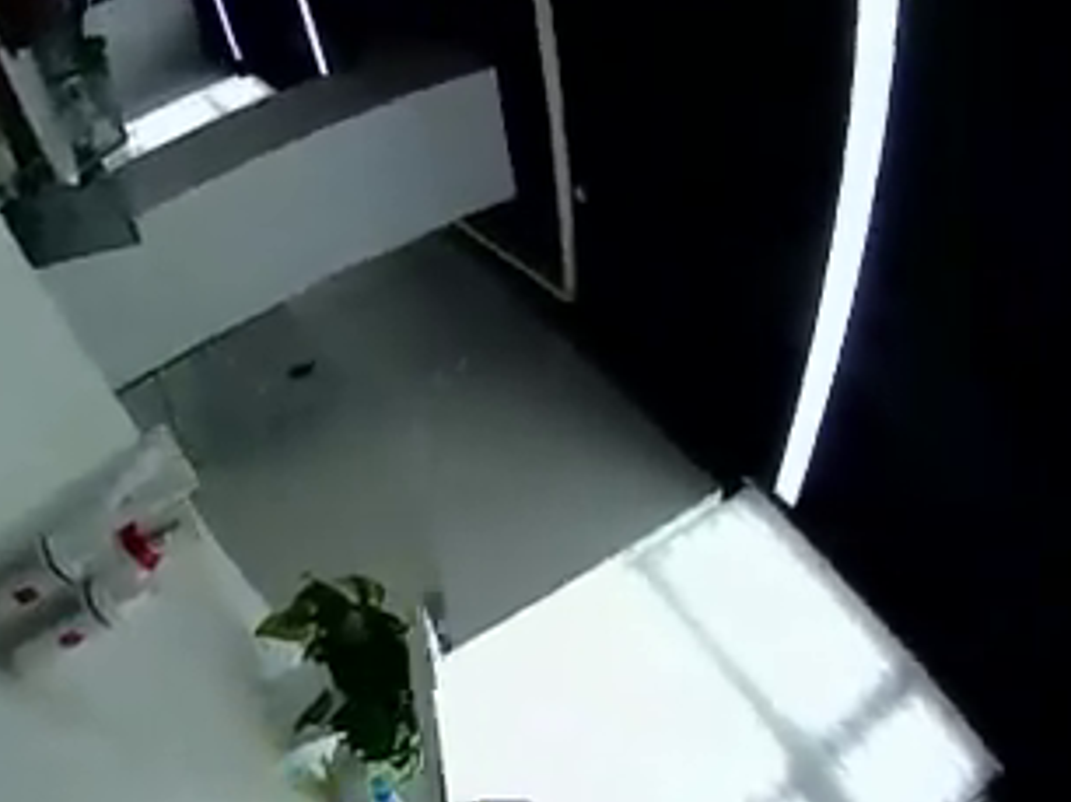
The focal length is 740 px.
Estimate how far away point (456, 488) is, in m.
3.314
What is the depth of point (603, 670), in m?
2.768
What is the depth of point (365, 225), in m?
3.168
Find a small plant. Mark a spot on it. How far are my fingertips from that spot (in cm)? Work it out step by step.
Where the fingertips would meet: at (420, 781), depth: about 12.4 cm
Small plant: at (341, 625), depth: about 128.9 cm
Forward = object depth - fingertip depth = 128.9 - 12.4 = 116.5 cm
Right of the fingertips: about -16.3 cm
Down from the fingertips: about 17.7 cm
Straight-line distance = sqrt(forward^2 + right^2 + down^2) = sqrt(116.5^2 + (-16.3)^2 + 17.7^2) = 119.0 cm
